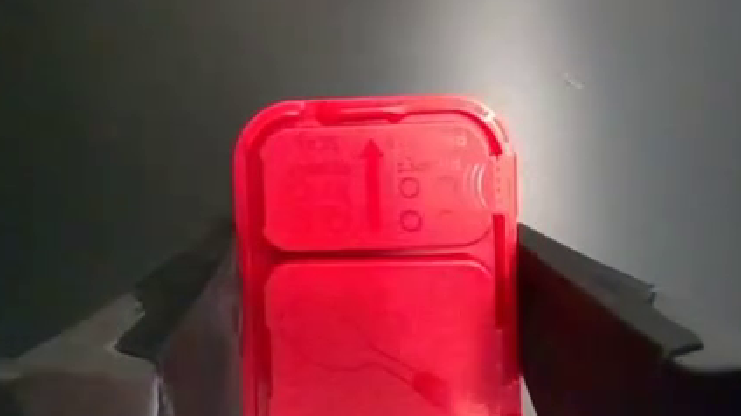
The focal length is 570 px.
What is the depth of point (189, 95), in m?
0.240
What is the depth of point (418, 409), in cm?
8.5
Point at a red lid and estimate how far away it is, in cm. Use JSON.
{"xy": [376, 215], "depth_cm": 8.7}
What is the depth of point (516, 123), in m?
0.227
